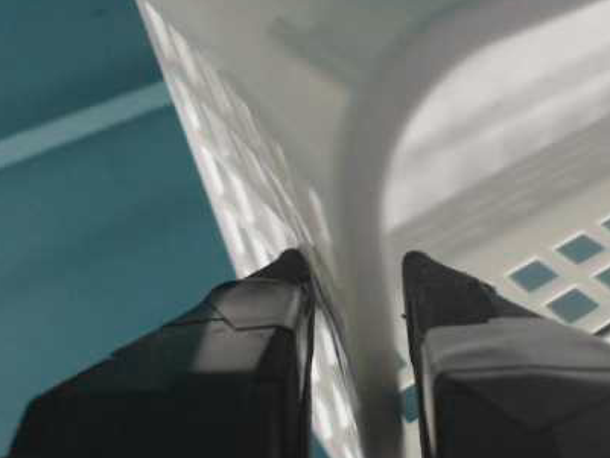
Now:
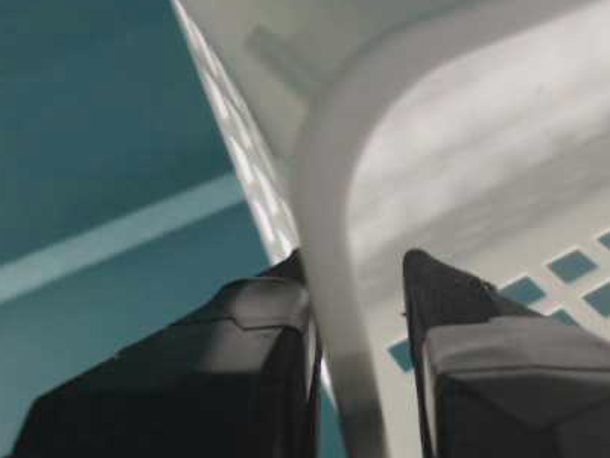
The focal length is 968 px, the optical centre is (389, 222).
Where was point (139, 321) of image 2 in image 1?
out of view
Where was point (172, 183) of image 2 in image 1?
[1, 128]
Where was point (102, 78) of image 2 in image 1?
out of view
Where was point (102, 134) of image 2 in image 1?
out of view
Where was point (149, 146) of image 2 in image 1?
out of view
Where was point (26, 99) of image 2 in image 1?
out of view
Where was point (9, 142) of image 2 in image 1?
out of view
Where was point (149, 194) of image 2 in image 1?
out of view
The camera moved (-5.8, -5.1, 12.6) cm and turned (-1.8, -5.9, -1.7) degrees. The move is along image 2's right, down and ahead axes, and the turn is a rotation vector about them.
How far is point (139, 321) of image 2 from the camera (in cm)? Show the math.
Same point in image 1: out of view, so can't triangulate
Estimated depth ≈ 36.8 cm
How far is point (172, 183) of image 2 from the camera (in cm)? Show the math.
Same point in image 1: (1, 128)
Lens distortion: small
Without the rotation = (1, 128) rotated by (1.8, 5.9, 1.7) degrees = (115, 91)
Shift in y = 91 - 183 = -92 px
Pixels from centre = 91 - 222 = -131 px
Depth = (focal length · move down - pixels from centre · move ahead) / shift = (968 · (-5.1) - (-131) · 12.6) / (-92) = (-4936.8 - (-1650.6)) / (-92) = -3286.2 / (-92) = 35.7 cm
